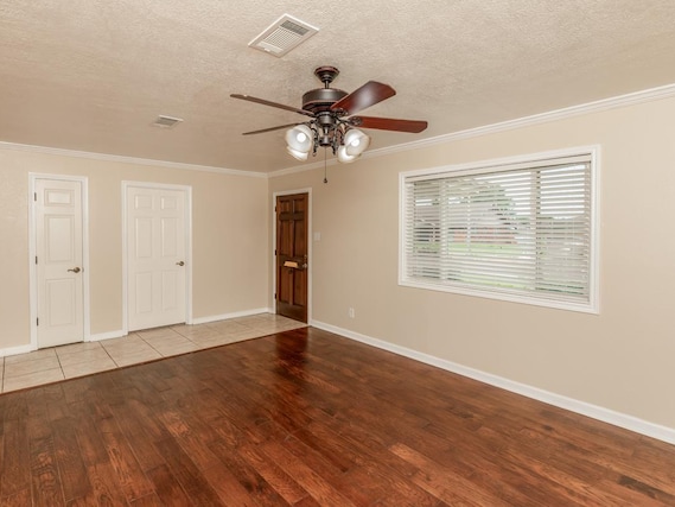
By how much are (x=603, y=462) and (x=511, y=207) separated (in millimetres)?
2108

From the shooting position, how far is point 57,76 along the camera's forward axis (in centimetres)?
249

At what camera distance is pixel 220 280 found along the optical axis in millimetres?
6191

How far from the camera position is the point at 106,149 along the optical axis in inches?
182

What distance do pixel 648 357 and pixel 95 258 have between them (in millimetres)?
5973

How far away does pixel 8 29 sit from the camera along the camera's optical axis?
1.92 meters

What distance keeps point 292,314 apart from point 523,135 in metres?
4.24

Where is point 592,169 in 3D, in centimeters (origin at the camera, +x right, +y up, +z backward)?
(203, 67, -301)

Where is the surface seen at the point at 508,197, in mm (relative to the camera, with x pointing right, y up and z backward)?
(1621, 529, -3583)

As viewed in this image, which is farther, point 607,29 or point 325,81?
point 325,81

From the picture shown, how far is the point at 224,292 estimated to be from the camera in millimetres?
6245

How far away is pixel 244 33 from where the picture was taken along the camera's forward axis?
6.45ft

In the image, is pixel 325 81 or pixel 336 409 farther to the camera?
pixel 336 409

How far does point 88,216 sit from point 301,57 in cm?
413

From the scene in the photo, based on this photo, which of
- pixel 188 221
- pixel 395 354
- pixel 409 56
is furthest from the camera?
pixel 188 221

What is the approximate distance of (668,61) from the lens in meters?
2.24

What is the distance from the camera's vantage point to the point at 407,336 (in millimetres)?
4443

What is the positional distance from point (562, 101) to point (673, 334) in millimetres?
1885

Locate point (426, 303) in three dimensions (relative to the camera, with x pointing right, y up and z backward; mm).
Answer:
(997, -559, -4238)

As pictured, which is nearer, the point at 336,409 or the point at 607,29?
the point at 607,29

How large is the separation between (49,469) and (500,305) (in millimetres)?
3676

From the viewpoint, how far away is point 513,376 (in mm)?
3538

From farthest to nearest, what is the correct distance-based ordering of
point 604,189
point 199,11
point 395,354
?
point 395,354 → point 604,189 → point 199,11
